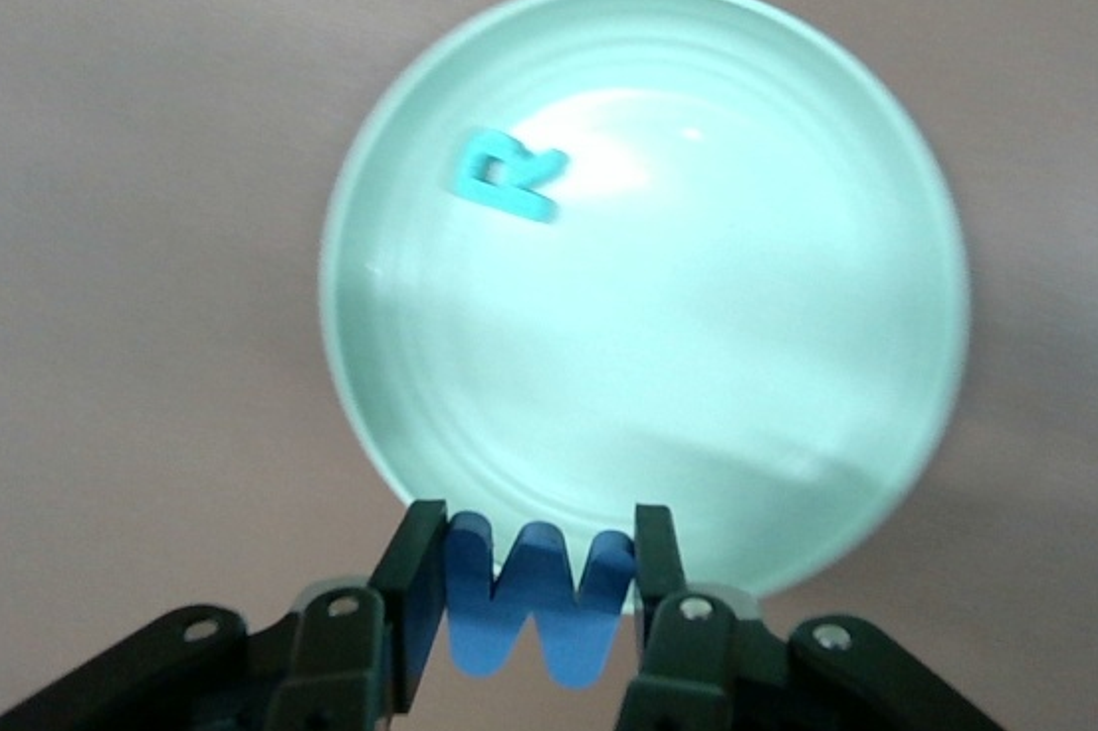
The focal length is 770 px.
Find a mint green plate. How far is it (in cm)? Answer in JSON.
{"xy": [696, 310], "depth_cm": 25.6}
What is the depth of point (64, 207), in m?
0.301
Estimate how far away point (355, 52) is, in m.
0.273
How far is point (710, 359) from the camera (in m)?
0.257
